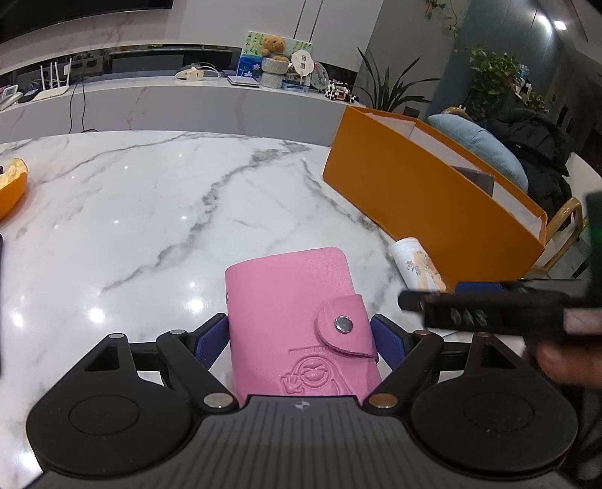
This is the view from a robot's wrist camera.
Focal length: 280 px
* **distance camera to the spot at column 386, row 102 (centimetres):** 156.4
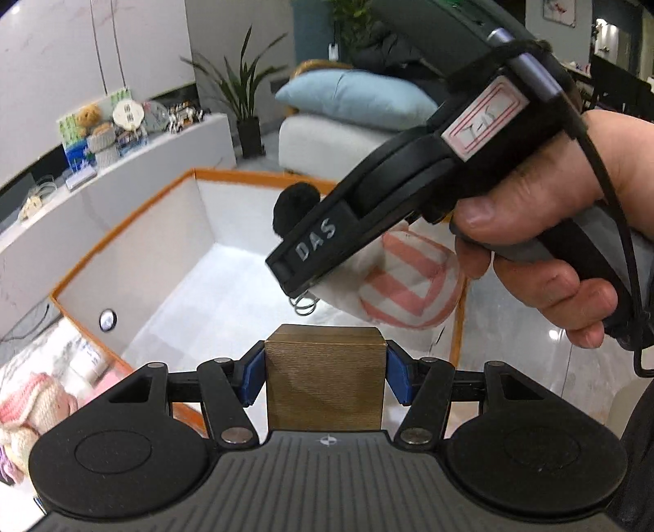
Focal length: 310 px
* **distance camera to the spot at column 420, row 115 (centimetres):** 56.1
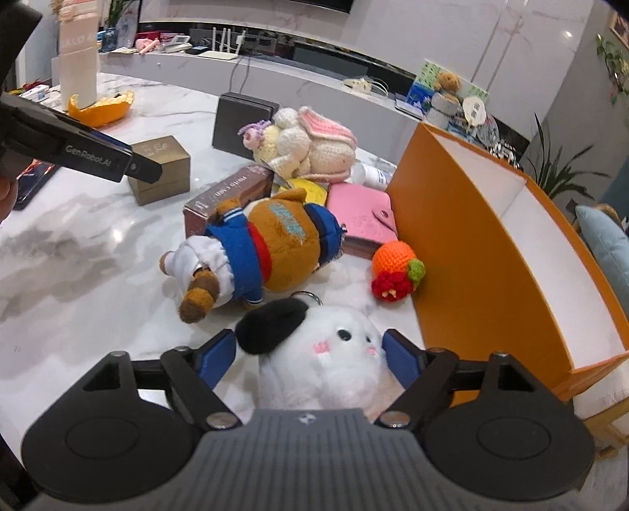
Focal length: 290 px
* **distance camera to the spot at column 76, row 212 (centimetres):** 20.2
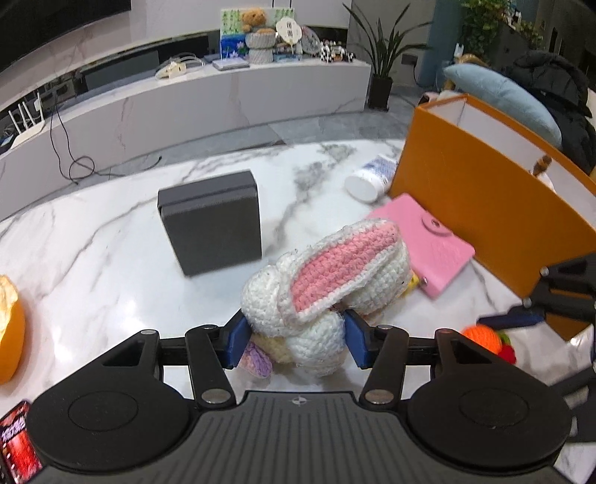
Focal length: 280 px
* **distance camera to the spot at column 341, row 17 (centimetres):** 118.5
